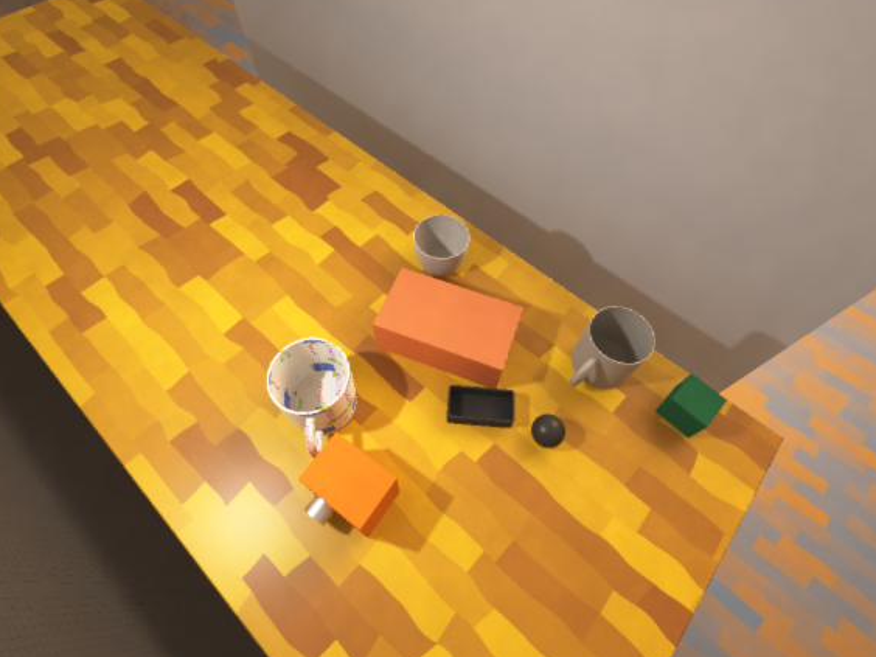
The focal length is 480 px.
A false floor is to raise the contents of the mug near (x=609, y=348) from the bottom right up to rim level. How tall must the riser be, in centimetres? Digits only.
8.5
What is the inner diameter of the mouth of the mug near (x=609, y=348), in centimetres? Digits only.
8.1
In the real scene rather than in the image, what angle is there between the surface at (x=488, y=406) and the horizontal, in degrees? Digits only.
0
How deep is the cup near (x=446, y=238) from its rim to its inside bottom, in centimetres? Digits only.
6.6
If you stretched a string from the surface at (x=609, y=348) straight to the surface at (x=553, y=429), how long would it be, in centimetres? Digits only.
17.5
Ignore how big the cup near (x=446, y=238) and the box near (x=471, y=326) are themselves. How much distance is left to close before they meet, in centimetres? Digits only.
3.3
